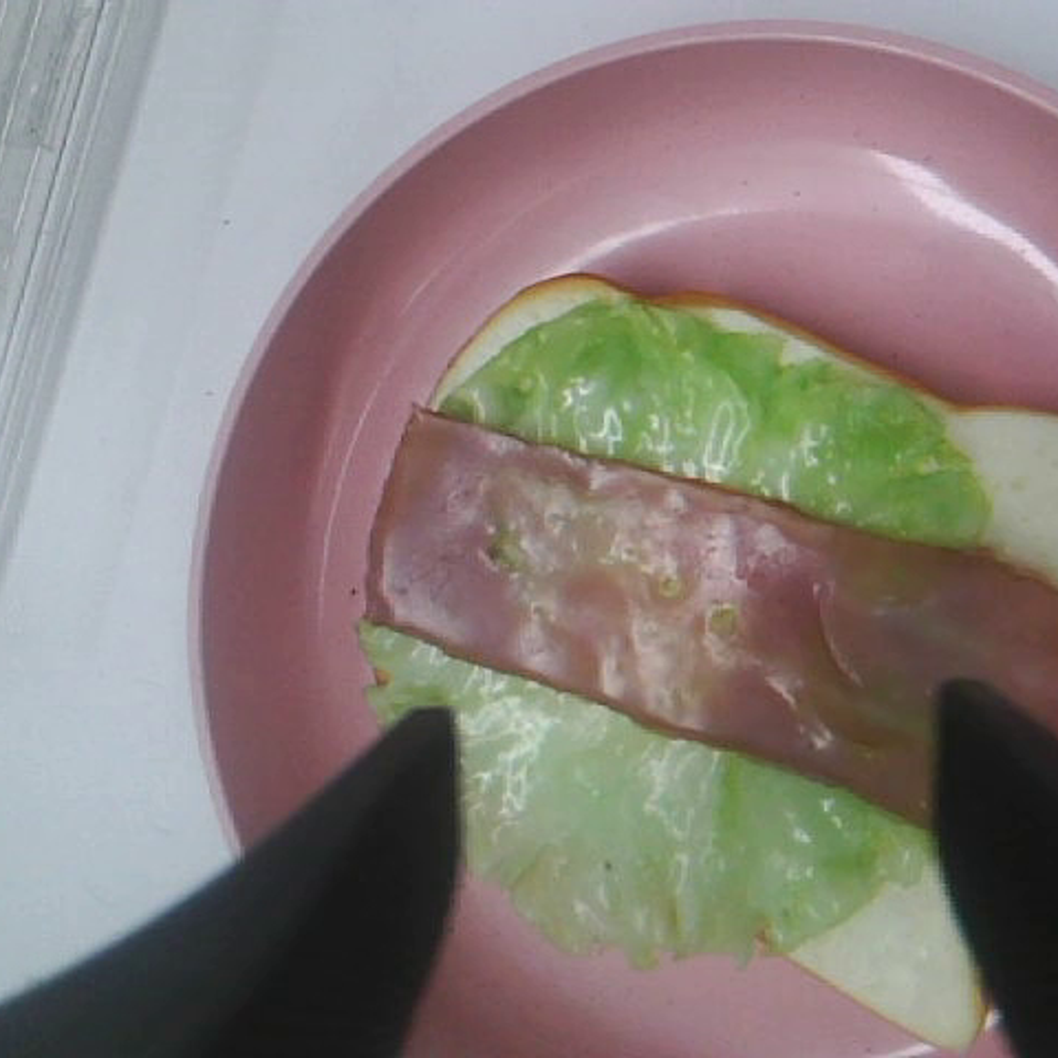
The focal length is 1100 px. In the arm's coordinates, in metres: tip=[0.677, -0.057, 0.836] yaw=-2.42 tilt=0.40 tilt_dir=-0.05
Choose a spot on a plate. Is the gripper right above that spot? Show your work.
Plate: at (880, 188)
Where the gripper would land: (784, 643)
Offset right in the image ≈ 0.010 m
Offset up in the image ≈ 0.080 m
Image right, in the arm's axes = (cos(yaw), sin(yaw)) = (cos(-2.42), sin(-2.42)) = (-0.751, -0.661)
Image up, in the arm's axes = (-sin(yaw), cos(yaw)) = (0.661, -0.751)
Move = offset right × image right + offset up × image up = 0.010 × (-0.751, -0.661) + 0.080 × (0.661, -0.751) = (0.045, -0.067) m
New position = tip + move = (0.677, -0.057) + (0.045, -0.067) = (0.722, -0.124) m
Distance to move = √(0.045² + (-0.067)²) = 0.081 m
Lined up (within 0.02 m)? 0.081 ≥ 0.02, so no
